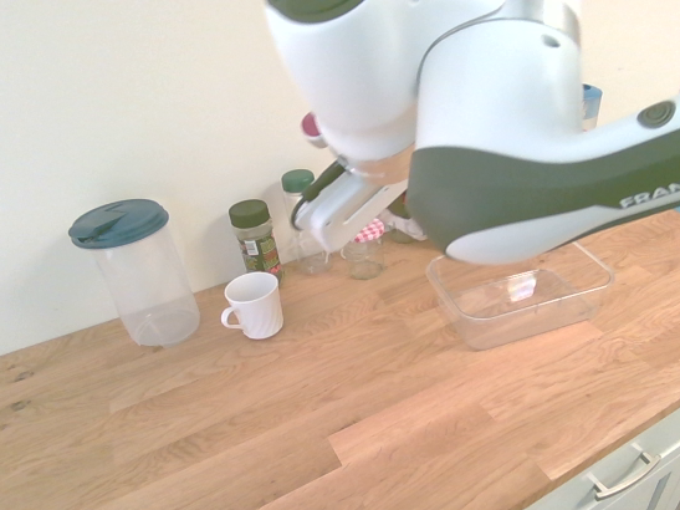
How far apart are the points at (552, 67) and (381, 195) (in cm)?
21.7
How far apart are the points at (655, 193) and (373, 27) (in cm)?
15.3
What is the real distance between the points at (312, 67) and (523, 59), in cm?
10.8
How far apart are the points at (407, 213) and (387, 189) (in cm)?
10.5
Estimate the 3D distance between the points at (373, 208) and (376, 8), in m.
0.228
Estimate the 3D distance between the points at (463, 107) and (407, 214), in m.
0.299
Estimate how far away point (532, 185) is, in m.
0.230
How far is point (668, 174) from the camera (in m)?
0.209
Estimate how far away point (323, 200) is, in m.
0.404
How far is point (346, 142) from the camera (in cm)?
33.5
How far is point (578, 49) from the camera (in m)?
0.265
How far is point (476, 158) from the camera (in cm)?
24.0
